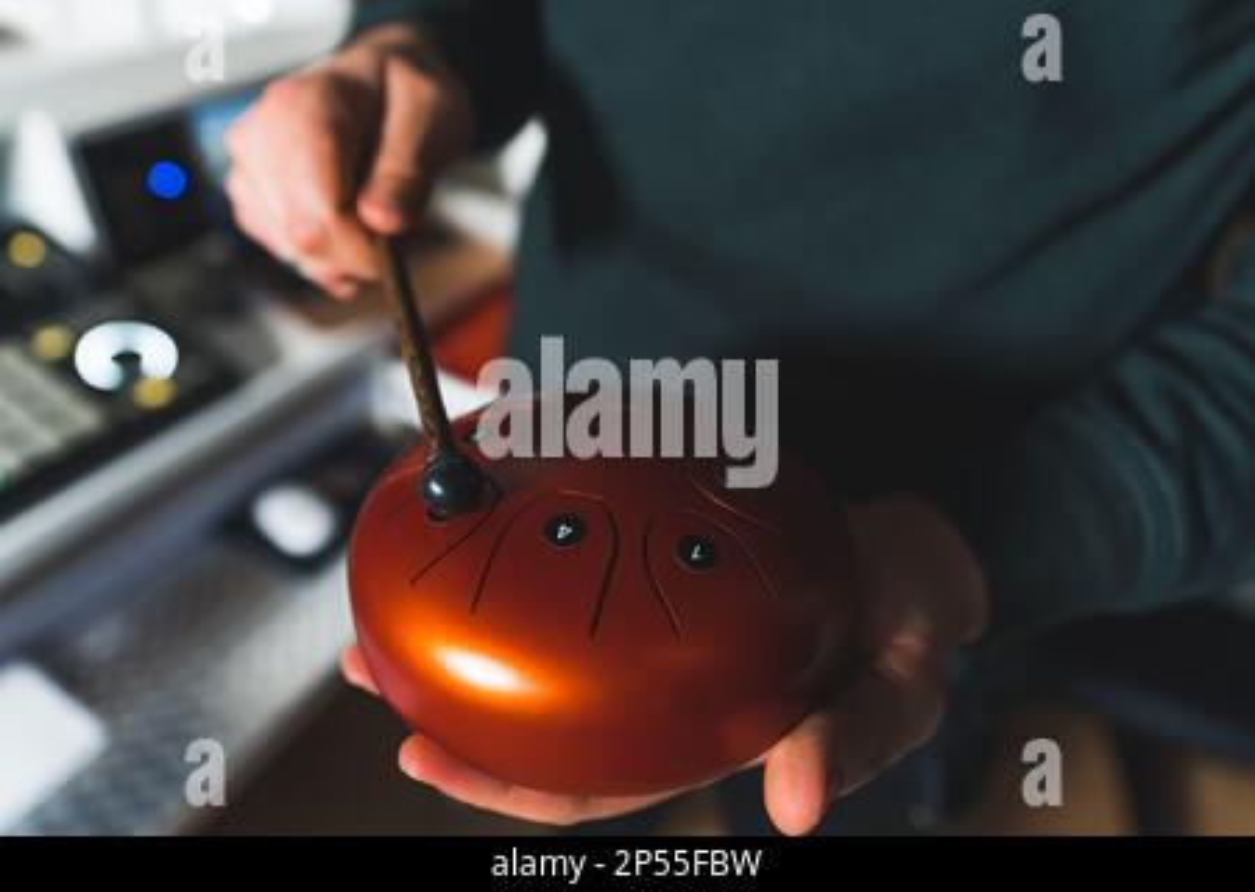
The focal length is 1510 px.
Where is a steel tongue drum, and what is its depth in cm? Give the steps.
Position in the image: (589, 606)
Edges: (355, 539), (829, 667)
Size in the image = sqrt((829 - 355)**2 + (667 - 539)**2) = 491 px
Actual size ~ 15.0 cm
Distance from the camera = focal length * actual size / size in the image = 1510 * 15.0 / 491 = 46.1 cm
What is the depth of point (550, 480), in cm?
48.1
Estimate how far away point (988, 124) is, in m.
0.622
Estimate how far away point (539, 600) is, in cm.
45.3
